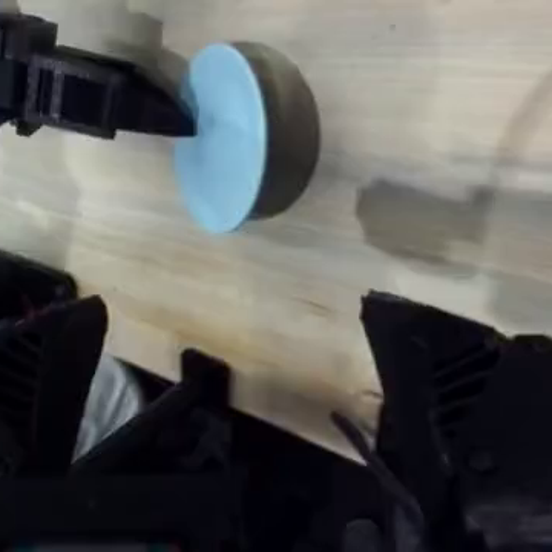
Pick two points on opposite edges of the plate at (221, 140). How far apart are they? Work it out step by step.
Physical span ≈ 11.2 cm
Edge pixels: (221, 43), (221, 232)
Apparent span = 232 - 43 = 189 px
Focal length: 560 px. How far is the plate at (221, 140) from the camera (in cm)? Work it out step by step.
Distance from the camera = focal length * physical span / apparent span = 560 * 11.2 / 189 = 33.2 cm
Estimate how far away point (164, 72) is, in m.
0.386
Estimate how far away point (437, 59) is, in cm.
28.8
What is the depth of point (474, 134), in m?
0.289
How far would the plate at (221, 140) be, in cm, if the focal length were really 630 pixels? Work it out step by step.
Distance from the camera = focal length * physical span / apparent span = 630 * 11.2 / 189 = 37.3 cm
